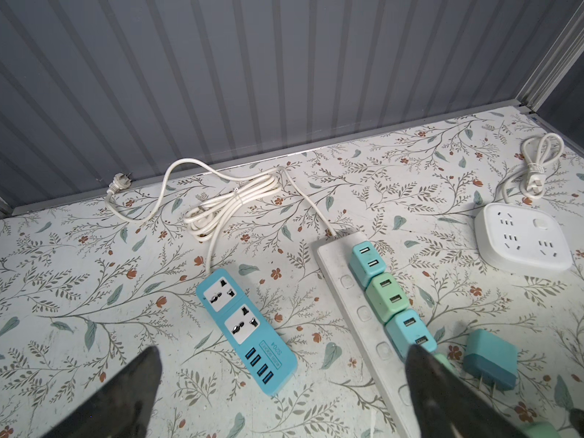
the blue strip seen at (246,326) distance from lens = 303 mm
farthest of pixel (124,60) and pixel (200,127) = pixel (200,127)
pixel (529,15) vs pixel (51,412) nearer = pixel (51,412)
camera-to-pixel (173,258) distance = 392 mm
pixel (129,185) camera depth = 499 mm
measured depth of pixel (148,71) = 381 mm
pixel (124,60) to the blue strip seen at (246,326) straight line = 405 mm
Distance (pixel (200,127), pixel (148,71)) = 116 mm
